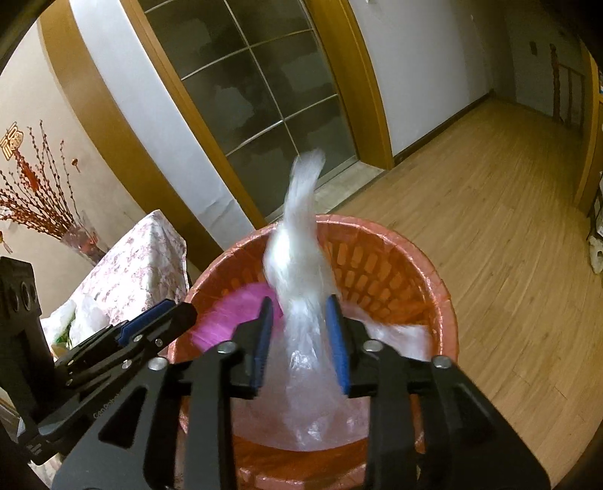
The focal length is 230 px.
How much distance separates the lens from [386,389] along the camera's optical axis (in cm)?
5.4

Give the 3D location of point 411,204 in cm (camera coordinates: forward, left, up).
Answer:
(120.9, -63.4, 23.0)

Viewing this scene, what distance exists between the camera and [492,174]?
110.8 cm

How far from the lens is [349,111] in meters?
1.343

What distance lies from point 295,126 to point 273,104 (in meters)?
0.206

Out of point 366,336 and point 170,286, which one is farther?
point 170,286

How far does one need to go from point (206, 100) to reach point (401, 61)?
4.076ft

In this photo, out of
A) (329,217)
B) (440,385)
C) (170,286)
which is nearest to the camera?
(440,385)

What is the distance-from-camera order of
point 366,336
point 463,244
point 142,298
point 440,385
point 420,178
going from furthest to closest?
1. point 420,178
2. point 463,244
3. point 142,298
4. point 366,336
5. point 440,385

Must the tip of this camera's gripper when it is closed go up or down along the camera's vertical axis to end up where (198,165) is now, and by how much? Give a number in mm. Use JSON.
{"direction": "up", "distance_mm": 366}

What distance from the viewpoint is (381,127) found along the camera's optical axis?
1.245m

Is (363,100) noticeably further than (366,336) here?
Yes

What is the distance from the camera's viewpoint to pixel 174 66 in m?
0.757

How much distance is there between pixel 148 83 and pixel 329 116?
1122 millimetres

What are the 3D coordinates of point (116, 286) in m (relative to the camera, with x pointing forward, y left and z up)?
(0.335, 0.350, -0.079)

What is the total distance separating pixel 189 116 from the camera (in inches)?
28.62

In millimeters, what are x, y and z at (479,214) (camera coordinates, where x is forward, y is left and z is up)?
(981, -969, 166)

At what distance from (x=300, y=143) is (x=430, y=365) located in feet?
4.835

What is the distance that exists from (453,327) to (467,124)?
94.76 inches

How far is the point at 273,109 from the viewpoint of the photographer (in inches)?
45.90

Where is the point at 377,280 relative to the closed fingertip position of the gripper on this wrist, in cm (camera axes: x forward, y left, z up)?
(13.5, -9.0, -0.5)

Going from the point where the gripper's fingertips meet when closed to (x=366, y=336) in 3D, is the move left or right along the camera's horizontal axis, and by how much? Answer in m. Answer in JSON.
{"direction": "right", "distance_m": 0.025}

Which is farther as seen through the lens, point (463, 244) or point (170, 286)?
point (463, 244)

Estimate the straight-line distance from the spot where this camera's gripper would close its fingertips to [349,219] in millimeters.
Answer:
133

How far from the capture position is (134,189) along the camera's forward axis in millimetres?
742

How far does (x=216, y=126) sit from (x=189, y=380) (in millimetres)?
1270

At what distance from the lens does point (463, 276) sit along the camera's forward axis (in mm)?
825
